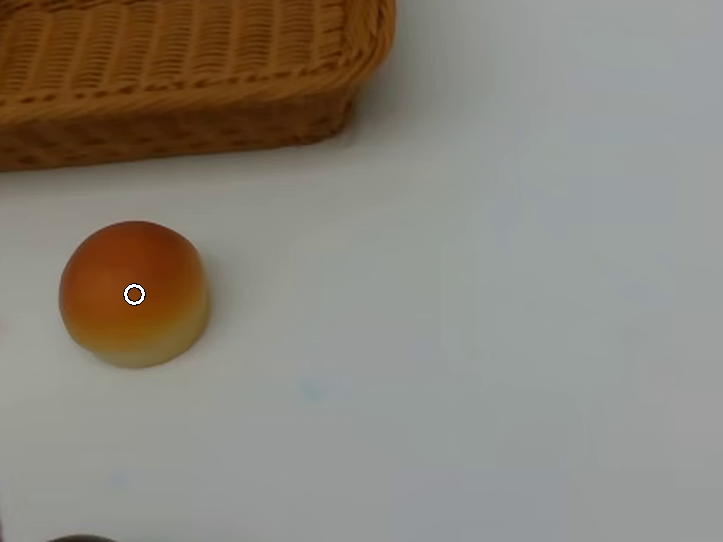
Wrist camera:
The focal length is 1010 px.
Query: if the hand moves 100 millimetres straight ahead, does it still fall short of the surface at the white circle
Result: yes
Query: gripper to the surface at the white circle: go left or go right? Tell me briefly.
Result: Left, I think.
